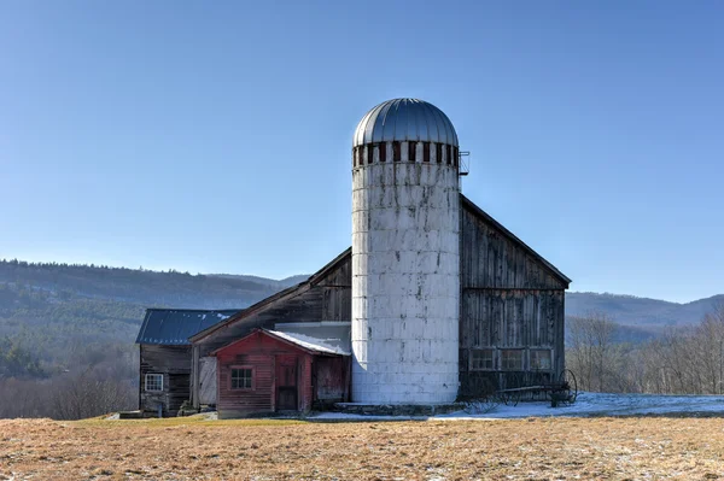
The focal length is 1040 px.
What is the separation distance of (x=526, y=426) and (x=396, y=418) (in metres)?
6.79

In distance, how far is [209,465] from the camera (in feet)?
78.2

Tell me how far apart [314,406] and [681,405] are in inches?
539

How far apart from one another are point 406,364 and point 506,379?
499cm

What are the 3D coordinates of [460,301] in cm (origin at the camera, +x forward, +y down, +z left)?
(4288, 253, -404)

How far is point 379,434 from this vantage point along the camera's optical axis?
98.7 feet

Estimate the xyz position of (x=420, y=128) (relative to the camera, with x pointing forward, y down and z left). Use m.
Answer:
(41.03, -4.41, -2.30)

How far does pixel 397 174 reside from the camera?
40.8 m

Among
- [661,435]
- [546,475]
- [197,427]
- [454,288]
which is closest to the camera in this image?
[546,475]

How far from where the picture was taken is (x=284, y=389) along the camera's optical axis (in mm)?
39281

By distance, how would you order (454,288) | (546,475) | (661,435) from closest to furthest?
(546,475), (661,435), (454,288)

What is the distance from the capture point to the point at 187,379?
5141 cm

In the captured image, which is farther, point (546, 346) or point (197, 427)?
point (546, 346)

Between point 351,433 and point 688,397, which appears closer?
point 351,433

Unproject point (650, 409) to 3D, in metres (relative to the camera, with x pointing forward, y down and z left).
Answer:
(37.84, 6.13, -10.48)

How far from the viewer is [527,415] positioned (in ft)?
122

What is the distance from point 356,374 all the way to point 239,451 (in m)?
15.1

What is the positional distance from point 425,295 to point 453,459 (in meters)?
16.4

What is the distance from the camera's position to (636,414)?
36.1 meters

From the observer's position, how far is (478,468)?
23234 millimetres

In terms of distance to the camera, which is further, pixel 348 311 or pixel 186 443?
pixel 348 311

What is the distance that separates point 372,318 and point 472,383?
215 inches

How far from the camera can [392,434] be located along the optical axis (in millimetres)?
30062
